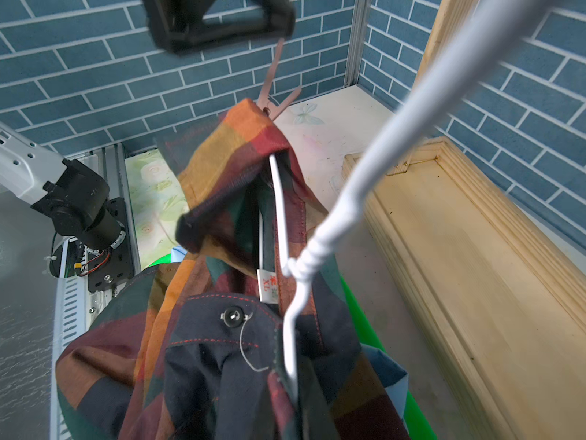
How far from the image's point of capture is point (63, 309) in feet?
1.275

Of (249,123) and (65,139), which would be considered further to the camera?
(65,139)

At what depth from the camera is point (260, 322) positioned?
0.137 metres

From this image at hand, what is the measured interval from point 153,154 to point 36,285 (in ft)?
1.119

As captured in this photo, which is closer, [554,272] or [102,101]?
[554,272]

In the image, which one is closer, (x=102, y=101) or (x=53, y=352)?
(x=53, y=352)

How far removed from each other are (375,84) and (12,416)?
0.991m

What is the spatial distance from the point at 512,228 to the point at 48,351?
0.775 metres

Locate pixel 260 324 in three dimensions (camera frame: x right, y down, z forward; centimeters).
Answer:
(-1.8, 5.5, 13.7)

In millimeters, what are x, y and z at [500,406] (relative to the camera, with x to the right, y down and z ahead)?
(261, 219, 314)

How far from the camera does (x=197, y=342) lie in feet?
0.484

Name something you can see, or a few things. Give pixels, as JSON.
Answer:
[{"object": "slim pink plastic clothespin", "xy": [268, 90]}, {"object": "thin white wire hanger", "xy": [313, 247]}]

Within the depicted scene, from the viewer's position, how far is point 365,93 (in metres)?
0.764

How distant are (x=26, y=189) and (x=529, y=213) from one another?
0.856 m

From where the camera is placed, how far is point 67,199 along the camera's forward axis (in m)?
0.335

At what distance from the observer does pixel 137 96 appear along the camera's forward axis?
0.583 m

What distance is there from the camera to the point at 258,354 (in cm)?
13.5

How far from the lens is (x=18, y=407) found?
312 mm
